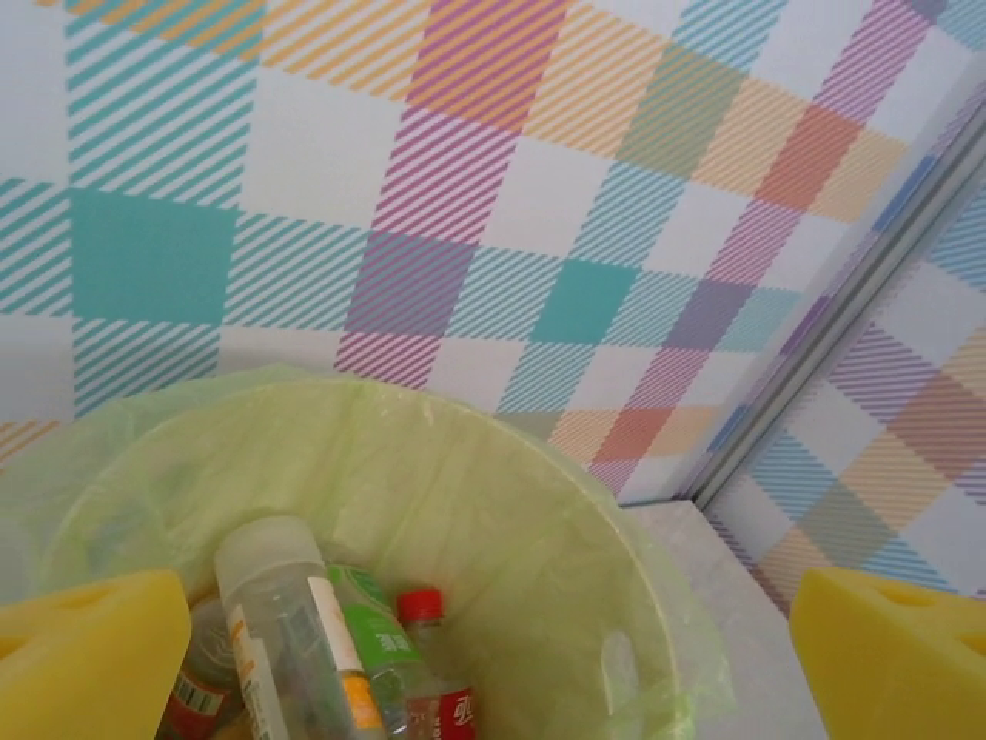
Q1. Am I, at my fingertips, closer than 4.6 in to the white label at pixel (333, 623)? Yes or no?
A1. No

